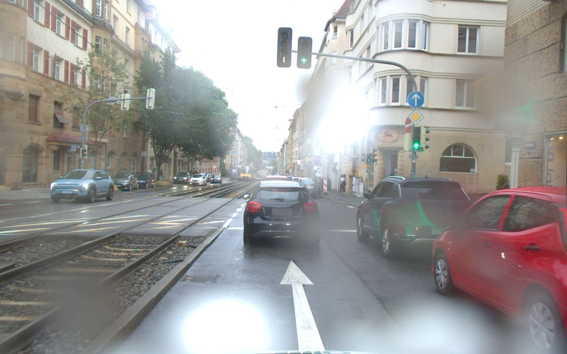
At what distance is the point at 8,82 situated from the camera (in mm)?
28547

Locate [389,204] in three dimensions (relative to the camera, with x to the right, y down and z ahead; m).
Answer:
(1.97, 0.57, 9.30)

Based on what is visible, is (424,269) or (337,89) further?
(337,89)

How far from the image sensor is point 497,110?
13.8 meters

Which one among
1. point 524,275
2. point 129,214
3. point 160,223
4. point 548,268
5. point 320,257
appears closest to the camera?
point 548,268

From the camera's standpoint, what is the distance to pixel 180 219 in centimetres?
1530

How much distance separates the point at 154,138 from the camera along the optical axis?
5284 cm

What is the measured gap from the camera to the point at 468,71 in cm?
2935

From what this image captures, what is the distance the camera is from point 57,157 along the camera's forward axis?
3649 centimetres

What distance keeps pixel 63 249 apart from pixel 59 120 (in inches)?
1183

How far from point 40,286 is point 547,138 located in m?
11.7

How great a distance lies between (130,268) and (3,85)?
25.9m

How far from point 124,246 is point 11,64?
23519 millimetres

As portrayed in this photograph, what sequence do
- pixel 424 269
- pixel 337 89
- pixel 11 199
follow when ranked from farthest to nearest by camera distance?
pixel 337 89 → pixel 11 199 → pixel 424 269

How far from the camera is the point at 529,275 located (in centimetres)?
446

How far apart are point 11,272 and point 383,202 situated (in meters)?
6.23

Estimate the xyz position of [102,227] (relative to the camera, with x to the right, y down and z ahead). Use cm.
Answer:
(-485, 134, 1249)

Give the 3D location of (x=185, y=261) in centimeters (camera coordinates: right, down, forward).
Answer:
(-182, 148, 845)

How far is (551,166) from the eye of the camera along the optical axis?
12.1 metres

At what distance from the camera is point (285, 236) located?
407 inches

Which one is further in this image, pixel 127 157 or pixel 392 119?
pixel 127 157

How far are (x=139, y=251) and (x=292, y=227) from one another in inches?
130

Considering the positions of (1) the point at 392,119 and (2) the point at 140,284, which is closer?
(2) the point at 140,284
